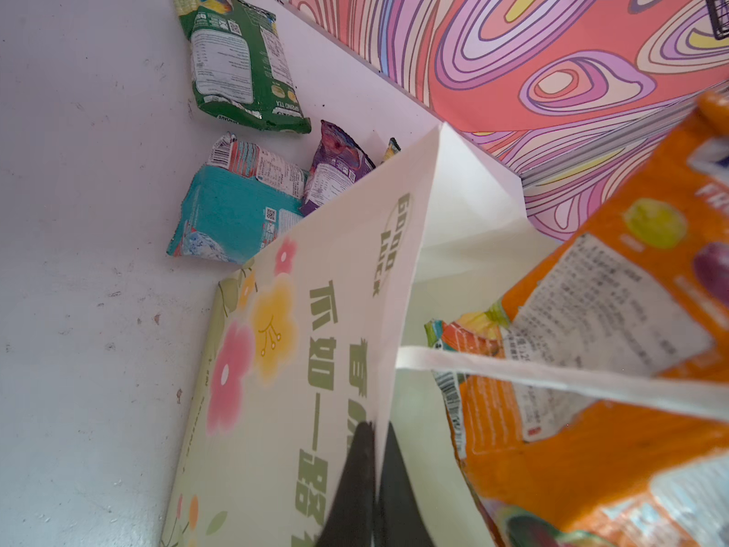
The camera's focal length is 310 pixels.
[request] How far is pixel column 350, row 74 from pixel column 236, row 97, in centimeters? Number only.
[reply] 23.3
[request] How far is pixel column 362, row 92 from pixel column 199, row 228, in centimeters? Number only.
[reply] 35.7
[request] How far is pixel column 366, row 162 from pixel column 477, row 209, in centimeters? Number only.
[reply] 30.2
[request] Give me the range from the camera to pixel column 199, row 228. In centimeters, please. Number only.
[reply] 25.8
